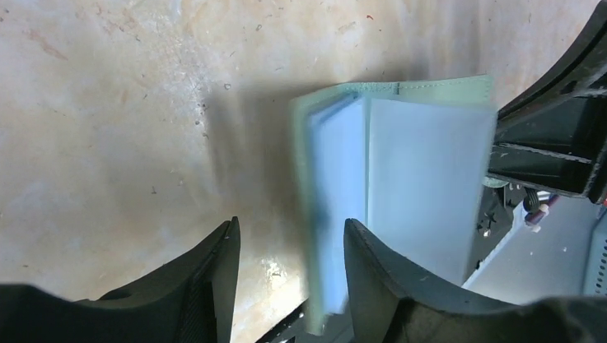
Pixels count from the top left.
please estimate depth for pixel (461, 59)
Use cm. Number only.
26
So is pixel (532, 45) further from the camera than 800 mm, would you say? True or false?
False.
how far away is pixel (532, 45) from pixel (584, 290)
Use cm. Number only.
59
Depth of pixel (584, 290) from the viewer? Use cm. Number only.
67
